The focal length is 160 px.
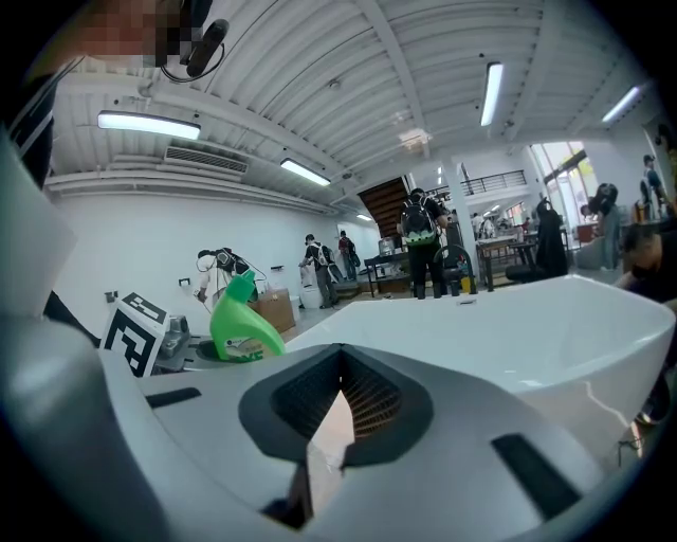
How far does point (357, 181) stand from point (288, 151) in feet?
5.875

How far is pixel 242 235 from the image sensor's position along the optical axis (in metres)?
2.785

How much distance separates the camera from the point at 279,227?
3.518 metres

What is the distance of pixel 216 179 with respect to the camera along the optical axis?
1977 mm

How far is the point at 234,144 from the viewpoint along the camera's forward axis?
172.7 centimetres

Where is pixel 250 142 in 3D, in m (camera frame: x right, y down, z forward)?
(-1.324, -1.865, 1.806)

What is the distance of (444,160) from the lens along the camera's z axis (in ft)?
8.482

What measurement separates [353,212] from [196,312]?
483.8 centimetres

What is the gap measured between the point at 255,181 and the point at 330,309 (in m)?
3.059

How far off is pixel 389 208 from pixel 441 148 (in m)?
2.152

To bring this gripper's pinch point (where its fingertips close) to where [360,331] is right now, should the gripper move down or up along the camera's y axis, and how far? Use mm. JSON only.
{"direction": "down", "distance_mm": 269}

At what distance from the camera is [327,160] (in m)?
2.570

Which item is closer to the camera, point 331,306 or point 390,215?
point 331,306

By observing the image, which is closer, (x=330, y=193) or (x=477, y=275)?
(x=477, y=275)

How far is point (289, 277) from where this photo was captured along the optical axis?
355.8 cm

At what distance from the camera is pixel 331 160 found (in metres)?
2.668

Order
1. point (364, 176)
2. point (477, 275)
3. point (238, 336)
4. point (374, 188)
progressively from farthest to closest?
point (374, 188), point (364, 176), point (477, 275), point (238, 336)

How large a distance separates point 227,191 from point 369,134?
102.21 inches

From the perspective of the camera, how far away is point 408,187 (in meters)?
3.993

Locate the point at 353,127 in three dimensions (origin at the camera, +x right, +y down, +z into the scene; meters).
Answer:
(0.216, -2.167, 1.975)

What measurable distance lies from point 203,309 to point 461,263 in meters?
4.934

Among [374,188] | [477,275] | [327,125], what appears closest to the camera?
[327,125]

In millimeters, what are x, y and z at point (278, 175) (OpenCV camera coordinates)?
(-1230, -1882, 2833)

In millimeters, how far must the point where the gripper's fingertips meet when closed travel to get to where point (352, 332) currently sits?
722

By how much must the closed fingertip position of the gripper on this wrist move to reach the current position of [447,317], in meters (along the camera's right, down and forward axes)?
(0.512, 0.174, 0.539)

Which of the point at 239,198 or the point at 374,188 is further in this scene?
the point at 374,188

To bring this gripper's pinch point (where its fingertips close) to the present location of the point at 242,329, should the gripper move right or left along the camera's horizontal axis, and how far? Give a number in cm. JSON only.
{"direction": "left", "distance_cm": 11.8}
